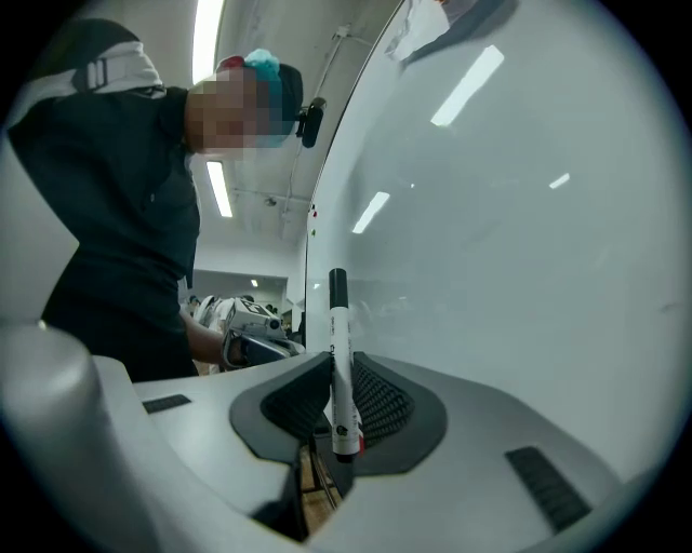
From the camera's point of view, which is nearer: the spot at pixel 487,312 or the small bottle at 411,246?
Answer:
Not in the image
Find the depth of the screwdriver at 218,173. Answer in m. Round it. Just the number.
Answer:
Screwdriver not visible
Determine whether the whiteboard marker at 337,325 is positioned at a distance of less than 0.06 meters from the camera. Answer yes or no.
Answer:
No
